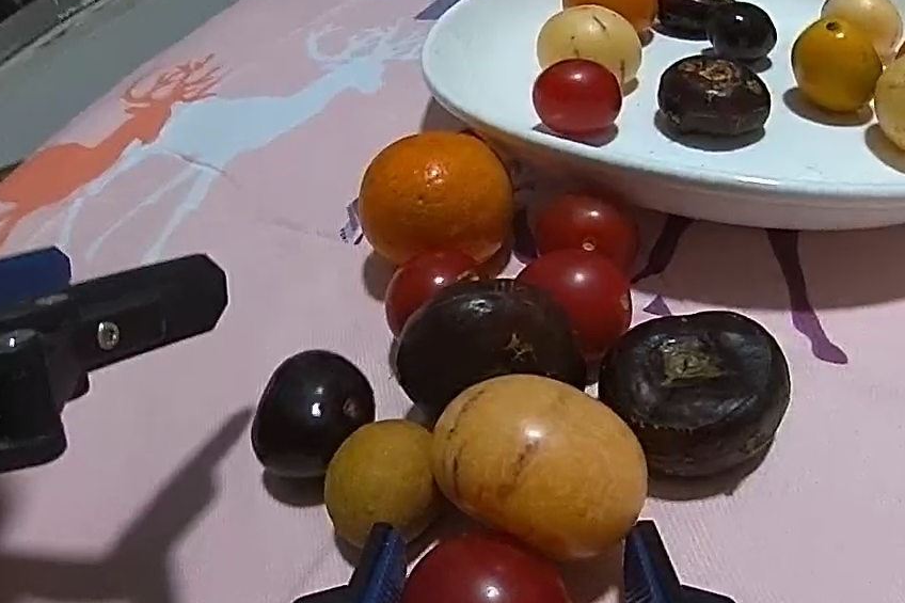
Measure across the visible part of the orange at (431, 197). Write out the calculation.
True span: about 4.4 cm
Endpoints: (358, 199), (511, 195)
Span in pixels = sqrt((511 - 358)^2 + (199 - 195)^2) = 153 px
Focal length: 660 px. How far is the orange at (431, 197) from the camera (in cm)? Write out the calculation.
Depth = focal length * true span / span in pixels = 660 * 4.4 / 153 = 19.0 cm
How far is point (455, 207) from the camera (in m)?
0.177
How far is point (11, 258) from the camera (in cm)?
17.4
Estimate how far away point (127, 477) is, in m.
0.166
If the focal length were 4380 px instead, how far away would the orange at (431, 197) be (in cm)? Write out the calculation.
Depth = focal length * true span / span in pixels = 4380 * 4.4 / 153 = 126.0 cm
